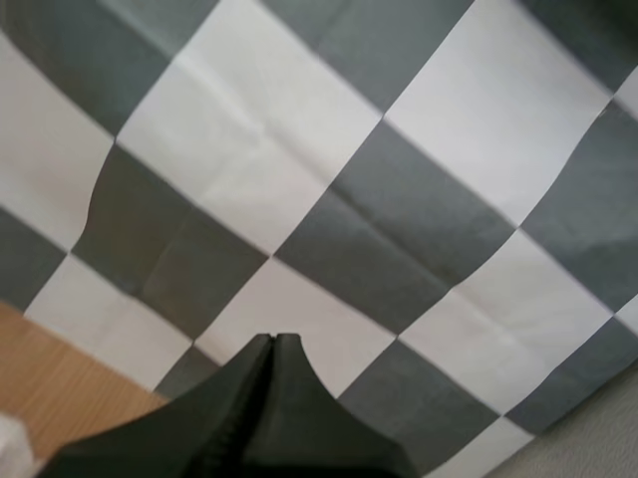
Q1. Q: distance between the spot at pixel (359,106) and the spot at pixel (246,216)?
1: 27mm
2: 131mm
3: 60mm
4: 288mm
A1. 2

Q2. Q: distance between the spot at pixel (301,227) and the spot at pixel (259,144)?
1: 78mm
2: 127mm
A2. 1

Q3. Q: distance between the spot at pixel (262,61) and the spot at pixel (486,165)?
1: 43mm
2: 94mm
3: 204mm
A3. 3

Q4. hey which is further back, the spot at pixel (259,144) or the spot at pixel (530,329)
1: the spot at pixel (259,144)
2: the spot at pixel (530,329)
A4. 2

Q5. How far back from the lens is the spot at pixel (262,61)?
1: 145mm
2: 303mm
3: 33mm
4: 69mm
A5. 2

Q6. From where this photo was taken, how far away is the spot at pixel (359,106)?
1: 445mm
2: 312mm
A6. 2

